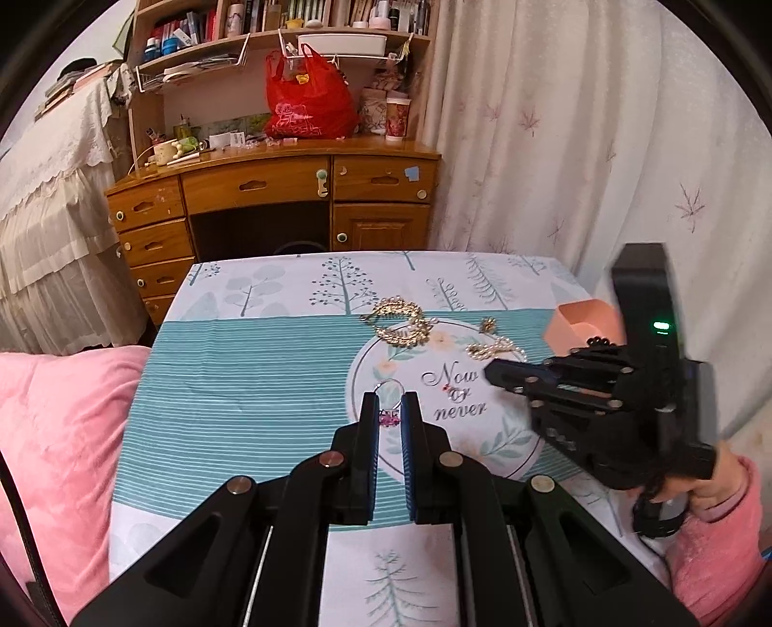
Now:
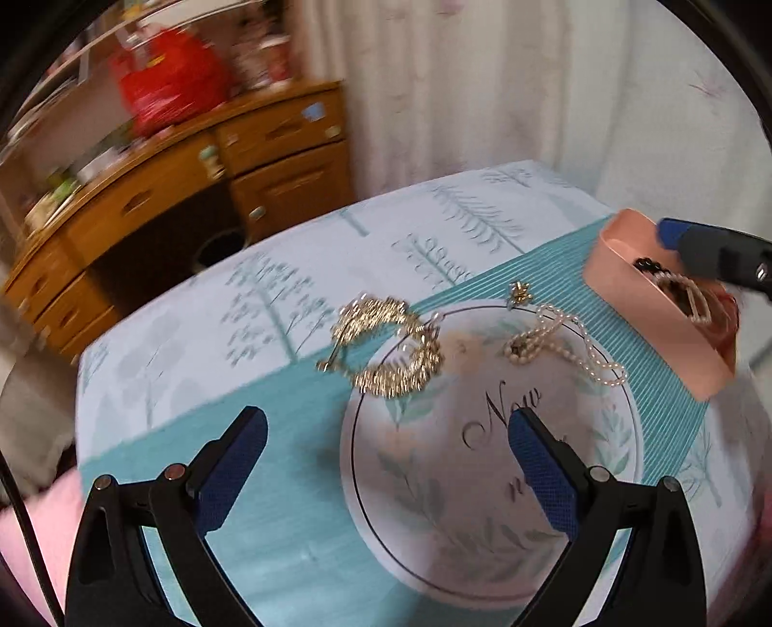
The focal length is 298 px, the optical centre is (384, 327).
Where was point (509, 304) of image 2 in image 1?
[480, 329]
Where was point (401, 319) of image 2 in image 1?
[413, 314]
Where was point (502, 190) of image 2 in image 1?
[516, 271]
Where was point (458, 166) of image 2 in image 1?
[506, 252]
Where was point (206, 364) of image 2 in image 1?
[294, 299]
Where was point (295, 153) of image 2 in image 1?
[388, 201]
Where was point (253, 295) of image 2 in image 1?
[336, 276]
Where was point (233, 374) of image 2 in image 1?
[310, 309]
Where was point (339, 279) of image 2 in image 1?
[388, 286]
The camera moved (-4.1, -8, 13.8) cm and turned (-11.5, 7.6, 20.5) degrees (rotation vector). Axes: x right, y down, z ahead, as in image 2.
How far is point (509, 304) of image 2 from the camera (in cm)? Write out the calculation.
Match in image 1: (480, 329)
Lens distortion: too large to triangulate
Estimated depth ≈ 20.9 cm
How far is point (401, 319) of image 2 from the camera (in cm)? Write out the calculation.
Match in image 1: (413, 314)
Lens distortion: small
Corrected for the turn = (413, 314) rotated by (11.5, -7.6, -20.5) degrees = (357, 251)
Parallax in y = 251 - 319 = -68 px
Pixels from centre = 251 - 327 = -76 px
Depth = (focal length × move down - pixels from centre × move ahead) / parallax = (298 × (-8) - (-76) × 13.8) / (-68) = (-2384 - (-1048.8)) / (-68) = -1335.2 / (-68) = 19.6 cm
